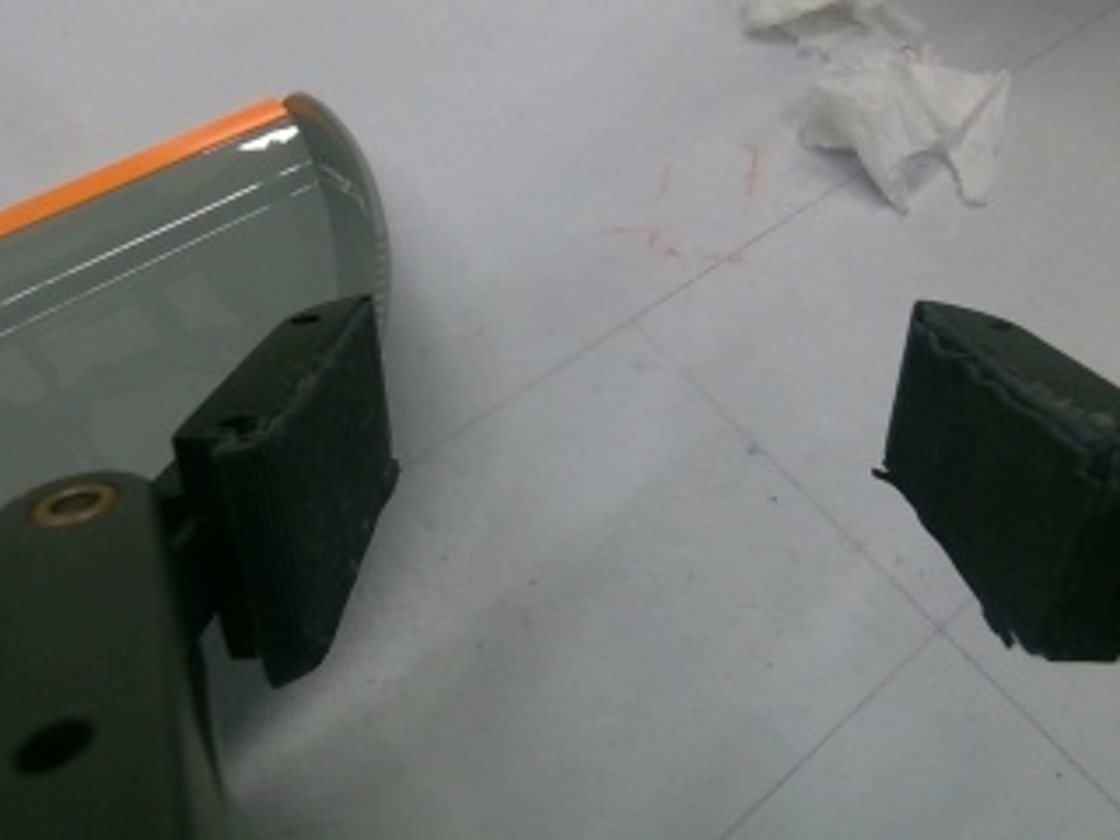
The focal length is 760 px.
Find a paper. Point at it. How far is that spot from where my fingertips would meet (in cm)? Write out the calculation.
Where the fingertips would meet: at (628, 387), depth ≈ 10.8 cm
Paper: at (897, 106), depth ≈ 19.5 cm
Forward = object depth - fingertip depth = 19.5 - 10.8 = 8.7 cm
Right of the fingertips ≈ 7.3 cm
Down from the fingertips ≈ -7.6 cm
Distance = √(forward² + right² + down²) = √(8.7² + 7.3² + (-7.6)²) = 13.7 cm
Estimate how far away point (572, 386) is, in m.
0.172
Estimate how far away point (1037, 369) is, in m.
0.088
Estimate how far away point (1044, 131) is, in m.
0.210
